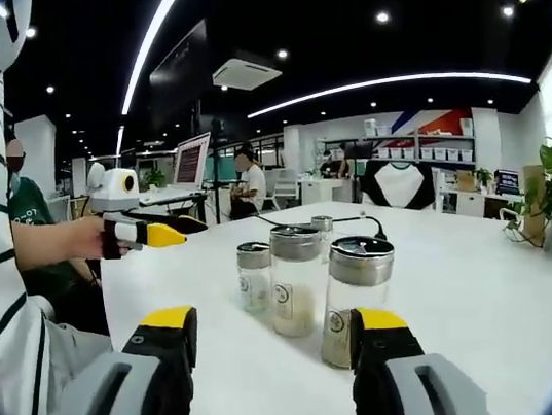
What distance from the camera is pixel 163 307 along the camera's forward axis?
265mm

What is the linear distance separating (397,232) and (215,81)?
3510 millimetres

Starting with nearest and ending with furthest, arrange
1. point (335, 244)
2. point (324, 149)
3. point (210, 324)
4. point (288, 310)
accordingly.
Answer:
point (335, 244)
point (288, 310)
point (210, 324)
point (324, 149)

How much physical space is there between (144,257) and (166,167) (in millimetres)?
5152

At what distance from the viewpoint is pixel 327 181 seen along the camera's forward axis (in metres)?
3.60

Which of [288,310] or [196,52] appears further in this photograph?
[196,52]

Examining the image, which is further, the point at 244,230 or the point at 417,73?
the point at 417,73

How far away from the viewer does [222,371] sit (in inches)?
6.38

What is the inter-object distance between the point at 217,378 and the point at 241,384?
2.4cm

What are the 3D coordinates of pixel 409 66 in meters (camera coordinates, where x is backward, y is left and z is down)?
(-2.678, -2.351, -2.494)

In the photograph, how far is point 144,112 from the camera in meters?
4.19

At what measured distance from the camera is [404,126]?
4.31m

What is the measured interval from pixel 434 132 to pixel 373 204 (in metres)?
4.27

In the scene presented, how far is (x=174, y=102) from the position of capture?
817 millimetres

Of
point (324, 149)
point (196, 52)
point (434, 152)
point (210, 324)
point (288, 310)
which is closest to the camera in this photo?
point (288, 310)

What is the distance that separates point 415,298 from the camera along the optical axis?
25.6cm

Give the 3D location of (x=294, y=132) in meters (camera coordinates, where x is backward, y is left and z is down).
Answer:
(-5.175, -0.462, -1.869)

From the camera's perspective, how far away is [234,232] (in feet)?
2.24

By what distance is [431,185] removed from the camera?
1043 mm

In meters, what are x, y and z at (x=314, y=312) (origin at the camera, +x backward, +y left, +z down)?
(-0.218, -0.043, 0.116)

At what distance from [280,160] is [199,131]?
449.4 centimetres

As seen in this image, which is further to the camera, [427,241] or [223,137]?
[223,137]

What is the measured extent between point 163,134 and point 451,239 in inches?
223.61
